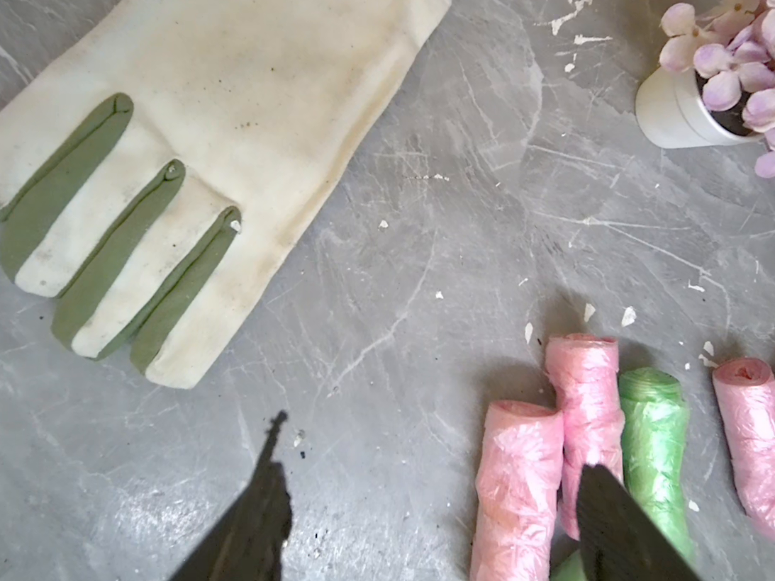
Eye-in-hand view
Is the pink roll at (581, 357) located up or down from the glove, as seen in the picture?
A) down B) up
A)
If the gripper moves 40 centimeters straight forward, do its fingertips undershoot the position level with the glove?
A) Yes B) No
B)
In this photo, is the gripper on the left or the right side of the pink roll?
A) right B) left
B)
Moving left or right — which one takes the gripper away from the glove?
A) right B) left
A)
